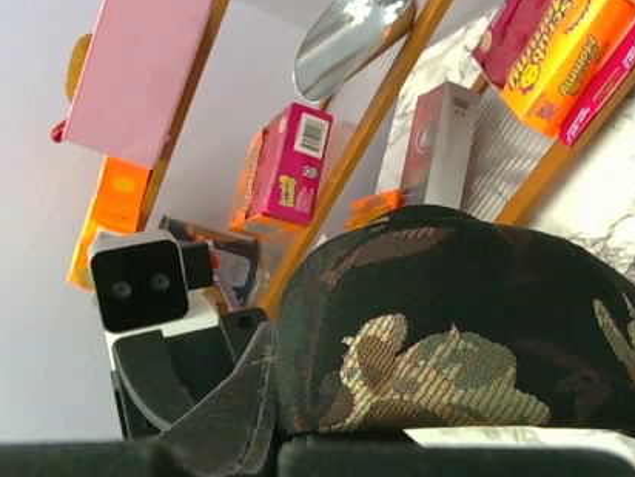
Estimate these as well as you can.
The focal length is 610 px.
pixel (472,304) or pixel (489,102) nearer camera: pixel (472,304)
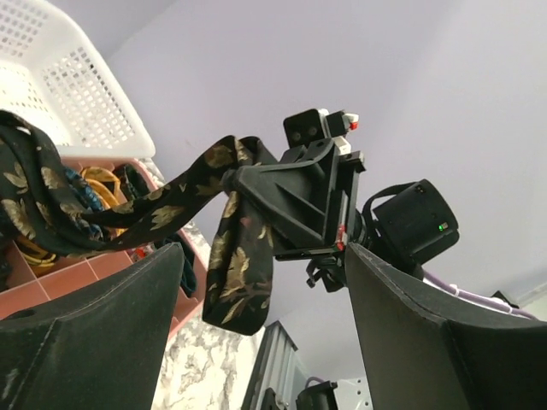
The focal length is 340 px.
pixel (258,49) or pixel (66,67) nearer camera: pixel (66,67)
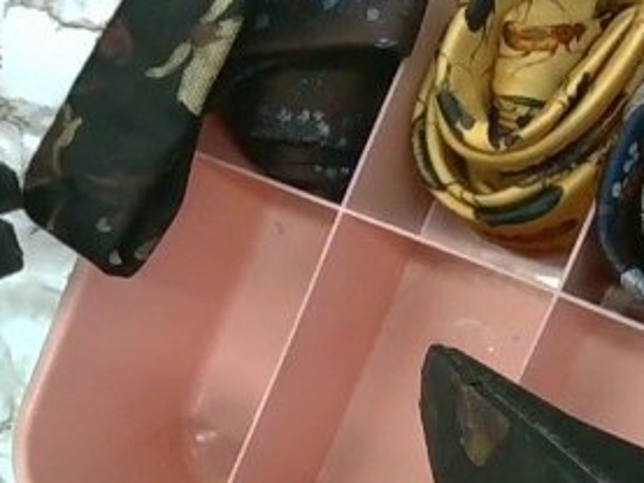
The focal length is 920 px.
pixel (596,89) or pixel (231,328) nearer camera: pixel (596,89)
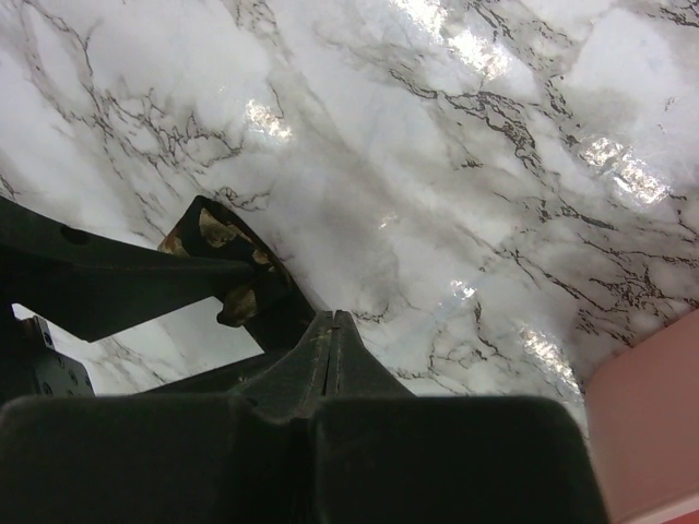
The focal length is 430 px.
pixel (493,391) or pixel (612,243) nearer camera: pixel (612,243)
